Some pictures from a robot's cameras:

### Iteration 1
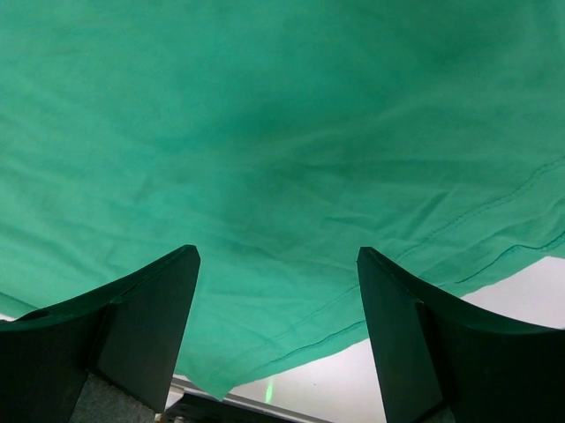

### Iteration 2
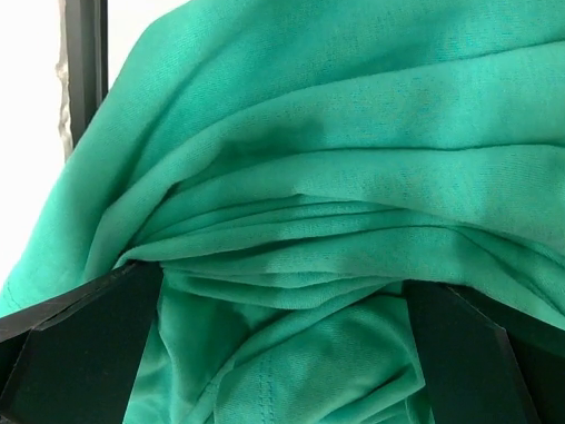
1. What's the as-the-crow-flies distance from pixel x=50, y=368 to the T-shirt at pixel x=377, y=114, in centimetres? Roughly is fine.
9 centimeters.
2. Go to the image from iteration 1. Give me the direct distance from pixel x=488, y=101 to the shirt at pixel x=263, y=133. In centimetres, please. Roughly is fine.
9 centimeters.
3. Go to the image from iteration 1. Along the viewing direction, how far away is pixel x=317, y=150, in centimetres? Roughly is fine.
15 centimeters.
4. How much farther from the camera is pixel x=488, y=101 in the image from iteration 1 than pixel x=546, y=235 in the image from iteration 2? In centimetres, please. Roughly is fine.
2 centimeters.
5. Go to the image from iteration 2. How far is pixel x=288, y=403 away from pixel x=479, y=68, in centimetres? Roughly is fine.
10 centimeters.
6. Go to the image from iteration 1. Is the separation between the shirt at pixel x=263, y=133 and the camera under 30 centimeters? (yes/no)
Yes.
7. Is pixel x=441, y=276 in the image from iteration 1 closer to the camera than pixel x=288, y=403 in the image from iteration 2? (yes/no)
No.
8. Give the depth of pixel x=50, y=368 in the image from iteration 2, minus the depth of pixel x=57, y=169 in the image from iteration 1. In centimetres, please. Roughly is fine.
-7 centimeters.
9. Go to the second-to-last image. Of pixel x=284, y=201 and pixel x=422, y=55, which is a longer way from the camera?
Pixel x=284, y=201.
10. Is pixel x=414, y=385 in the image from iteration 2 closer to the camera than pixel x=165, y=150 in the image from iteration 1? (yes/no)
Yes.
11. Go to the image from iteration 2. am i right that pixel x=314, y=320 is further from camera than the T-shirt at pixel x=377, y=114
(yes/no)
Yes.
